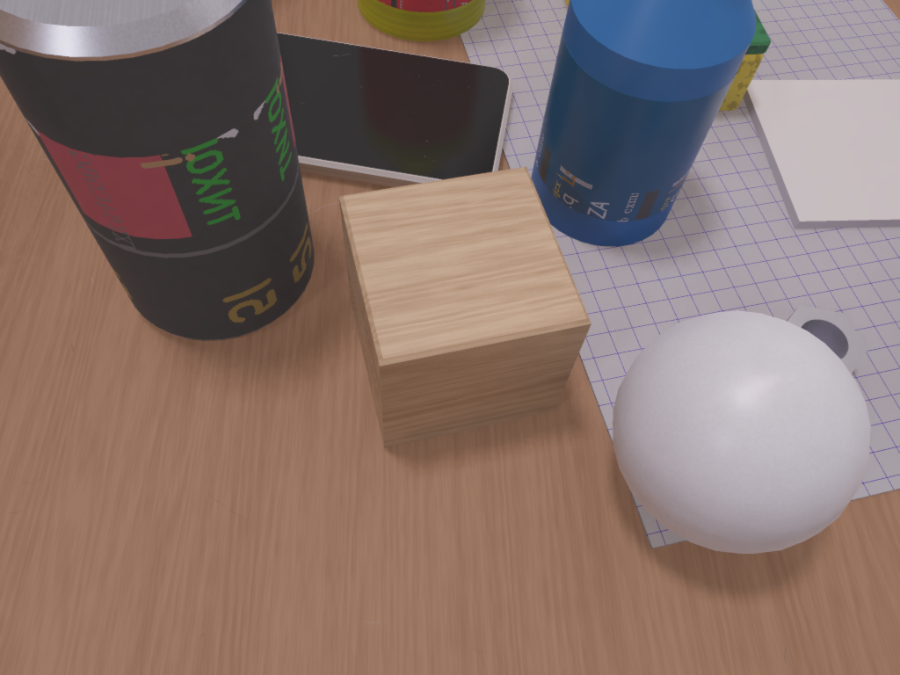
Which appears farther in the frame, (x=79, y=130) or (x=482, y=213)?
(x=482, y=213)

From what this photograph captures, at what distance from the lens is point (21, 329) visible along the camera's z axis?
0.248 meters

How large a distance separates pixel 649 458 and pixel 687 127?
4.25 inches

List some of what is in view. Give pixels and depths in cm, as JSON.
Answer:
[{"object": "ball", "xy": [741, 432], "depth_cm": 17.4}]

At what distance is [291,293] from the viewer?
0.812 ft

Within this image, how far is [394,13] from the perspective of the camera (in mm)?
323

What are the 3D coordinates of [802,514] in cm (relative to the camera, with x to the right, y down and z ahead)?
(8.6, 4.3, 17.8)

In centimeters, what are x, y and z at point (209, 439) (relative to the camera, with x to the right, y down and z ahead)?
(-7.6, 3.2, 23.2)

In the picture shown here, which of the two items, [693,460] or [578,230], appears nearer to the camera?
[693,460]

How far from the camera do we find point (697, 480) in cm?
18.0

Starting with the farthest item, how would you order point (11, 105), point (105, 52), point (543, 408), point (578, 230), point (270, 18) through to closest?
point (11, 105)
point (578, 230)
point (543, 408)
point (270, 18)
point (105, 52)

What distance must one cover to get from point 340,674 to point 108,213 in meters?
0.138

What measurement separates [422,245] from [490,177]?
0.108 ft

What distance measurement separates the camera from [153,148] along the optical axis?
170mm

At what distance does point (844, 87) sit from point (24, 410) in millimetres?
352

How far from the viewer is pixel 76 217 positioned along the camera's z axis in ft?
0.897

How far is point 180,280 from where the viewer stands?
0.215 metres

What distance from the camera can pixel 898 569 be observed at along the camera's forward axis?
0.732 ft
